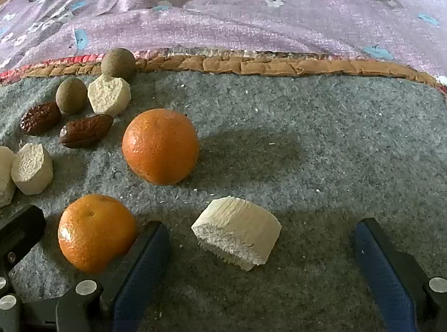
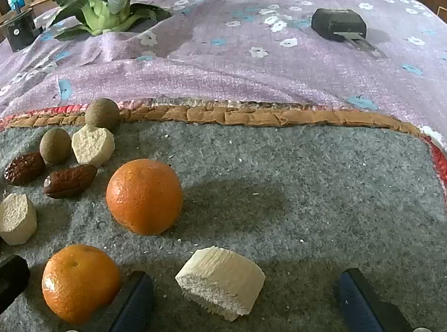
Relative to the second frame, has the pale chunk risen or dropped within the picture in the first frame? risen
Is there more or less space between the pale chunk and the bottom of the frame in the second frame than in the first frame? less
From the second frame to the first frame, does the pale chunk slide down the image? no
